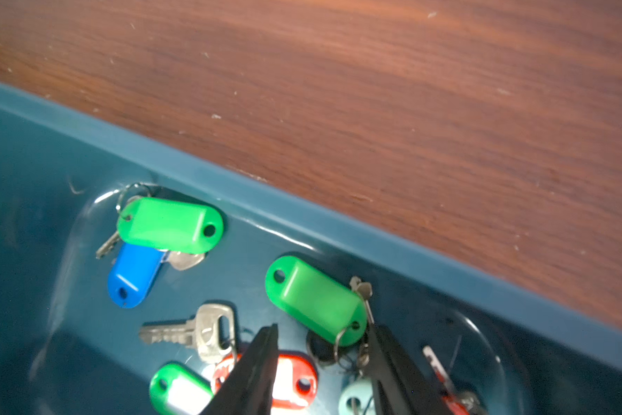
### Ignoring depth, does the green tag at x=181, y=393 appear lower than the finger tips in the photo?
Yes.

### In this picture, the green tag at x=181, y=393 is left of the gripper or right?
For the green tag at x=181, y=393, it's left.

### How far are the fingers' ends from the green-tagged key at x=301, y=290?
I estimate 2.0 cm.

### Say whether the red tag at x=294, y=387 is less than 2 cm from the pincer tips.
No

